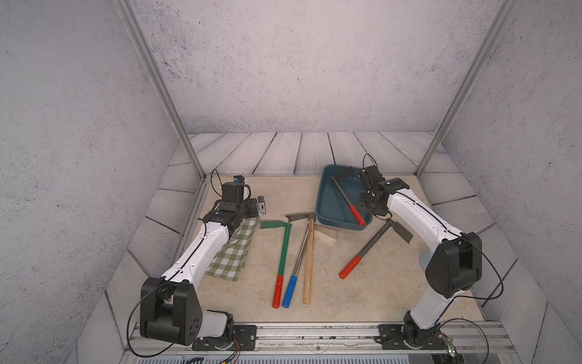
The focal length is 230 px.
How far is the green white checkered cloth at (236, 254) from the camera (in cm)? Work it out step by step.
Physical span ≈ 23.6 cm
Edge pixels: (218, 278), (255, 230)
Span in the image = sqrt((255 - 218)^2 + (278 - 230)^2) = 61 px
Depth = focal length * physical span / span in the image = 230 * 23.6 / 61 = 89.0 cm
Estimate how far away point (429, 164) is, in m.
1.182
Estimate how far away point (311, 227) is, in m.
0.965
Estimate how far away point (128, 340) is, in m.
0.382
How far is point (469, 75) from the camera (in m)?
0.860
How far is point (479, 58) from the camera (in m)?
0.816
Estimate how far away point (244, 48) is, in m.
0.815
